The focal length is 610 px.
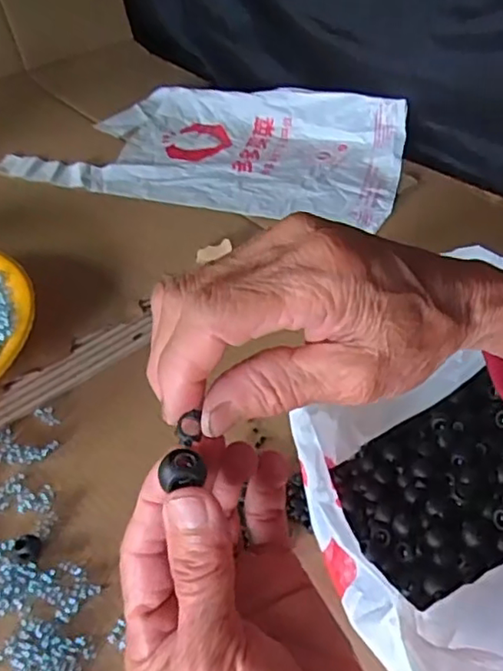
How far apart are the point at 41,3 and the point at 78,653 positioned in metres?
0.948

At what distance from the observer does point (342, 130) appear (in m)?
0.742

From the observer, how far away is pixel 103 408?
48.3cm

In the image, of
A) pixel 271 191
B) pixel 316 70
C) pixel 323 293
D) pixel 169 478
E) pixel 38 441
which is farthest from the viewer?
pixel 316 70

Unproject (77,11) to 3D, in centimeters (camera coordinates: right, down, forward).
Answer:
(-28.0, -52.3, 97.1)

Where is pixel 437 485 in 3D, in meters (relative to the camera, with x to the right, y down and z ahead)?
(0.117, 0.094, 0.385)

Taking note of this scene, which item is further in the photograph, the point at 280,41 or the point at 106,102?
the point at 106,102

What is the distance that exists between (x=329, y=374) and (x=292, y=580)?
9.1 cm

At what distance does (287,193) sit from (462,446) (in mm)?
372

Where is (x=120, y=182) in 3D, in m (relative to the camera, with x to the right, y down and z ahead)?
(-0.152, -0.179, 0.707)

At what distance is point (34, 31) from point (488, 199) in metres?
0.762

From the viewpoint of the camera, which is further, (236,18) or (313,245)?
(236,18)

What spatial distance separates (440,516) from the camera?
37.2cm

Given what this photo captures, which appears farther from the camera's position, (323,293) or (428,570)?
(428,570)

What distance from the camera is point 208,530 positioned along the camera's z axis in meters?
0.198

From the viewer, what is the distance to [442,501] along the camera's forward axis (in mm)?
376

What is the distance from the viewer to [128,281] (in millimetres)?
584

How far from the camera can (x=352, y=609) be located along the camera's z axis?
0.362 metres

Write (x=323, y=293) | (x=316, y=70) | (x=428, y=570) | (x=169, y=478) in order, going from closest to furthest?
(x=323, y=293) → (x=169, y=478) → (x=428, y=570) → (x=316, y=70)

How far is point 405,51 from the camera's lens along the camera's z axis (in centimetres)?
67.5

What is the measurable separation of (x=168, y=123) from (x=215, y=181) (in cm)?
18.0

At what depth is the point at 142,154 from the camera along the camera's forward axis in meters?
0.753

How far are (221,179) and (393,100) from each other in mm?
228
